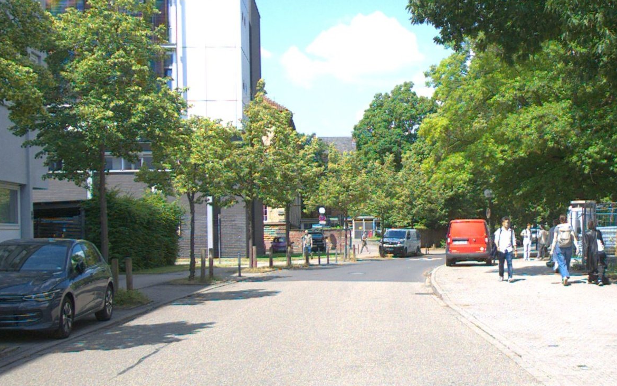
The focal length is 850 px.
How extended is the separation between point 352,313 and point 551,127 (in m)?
23.6

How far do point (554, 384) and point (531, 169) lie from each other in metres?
40.2

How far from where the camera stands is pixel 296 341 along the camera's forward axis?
1187 cm

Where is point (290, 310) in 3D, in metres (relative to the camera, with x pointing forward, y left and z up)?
(16.91, 0.36, -2.21)

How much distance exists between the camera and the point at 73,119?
18383 mm

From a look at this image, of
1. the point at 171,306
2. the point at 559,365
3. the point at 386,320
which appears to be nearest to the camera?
the point at 559,365

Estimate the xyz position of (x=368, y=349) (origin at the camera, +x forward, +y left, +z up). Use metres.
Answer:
(10.97, -0.77, -1.93)

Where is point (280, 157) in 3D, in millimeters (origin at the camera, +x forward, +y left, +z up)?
(33584, 1076, 1305)

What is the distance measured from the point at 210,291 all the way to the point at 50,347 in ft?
37.8

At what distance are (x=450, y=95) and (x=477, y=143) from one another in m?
2.93

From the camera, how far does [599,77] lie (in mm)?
19460

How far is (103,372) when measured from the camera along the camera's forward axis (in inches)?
386

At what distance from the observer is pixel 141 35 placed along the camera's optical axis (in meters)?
20.5

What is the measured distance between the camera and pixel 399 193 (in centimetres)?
5724

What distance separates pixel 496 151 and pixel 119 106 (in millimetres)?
28058

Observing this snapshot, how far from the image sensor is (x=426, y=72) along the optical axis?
49242 mm

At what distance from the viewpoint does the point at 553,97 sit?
4511 cm

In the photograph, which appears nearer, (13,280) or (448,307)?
(13,280)

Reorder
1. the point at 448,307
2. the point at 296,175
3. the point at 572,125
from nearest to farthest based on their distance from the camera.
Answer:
1. the point at 448,307
2. the point at 296,175
3. the point at 572,125

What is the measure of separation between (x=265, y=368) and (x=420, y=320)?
18.5ft

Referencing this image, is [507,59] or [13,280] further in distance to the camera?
[507,59]

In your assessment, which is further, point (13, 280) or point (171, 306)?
point (171, 306)

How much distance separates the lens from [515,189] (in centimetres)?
4457
